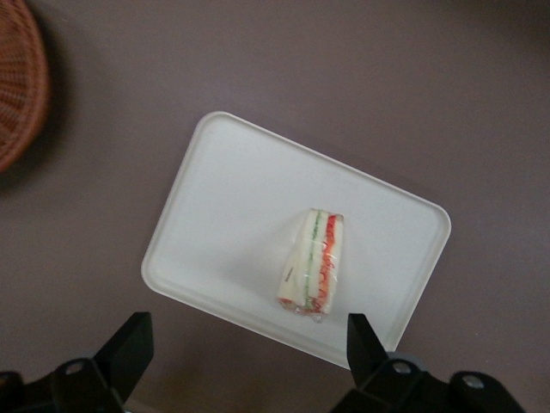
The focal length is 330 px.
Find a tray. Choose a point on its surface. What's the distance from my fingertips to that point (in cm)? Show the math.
Where the fingertips would meet: at (252, 317), depth ~ 16.3 cm
Tray: at (231, 215), depth ~ 46.1 cm
Forward = object depth - fingertip depth = 46.1 - 16.3 = 29.8 cm
Right of the fingertips ~ -5.1 cm
Down from the fingertips ~ -4.6 cm
Distance = sqrt(forward**2 + right**2 + down**2) = sqrt(29.8**2 + (-5.1)**2 + (-4.6)**2) = 30.6 cm
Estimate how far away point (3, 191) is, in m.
0.46
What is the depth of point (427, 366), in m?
0.48
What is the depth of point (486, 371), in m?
0.48
